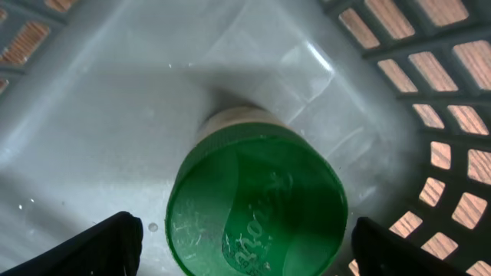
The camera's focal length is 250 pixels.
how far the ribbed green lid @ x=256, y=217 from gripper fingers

It measures 1.1 cm.

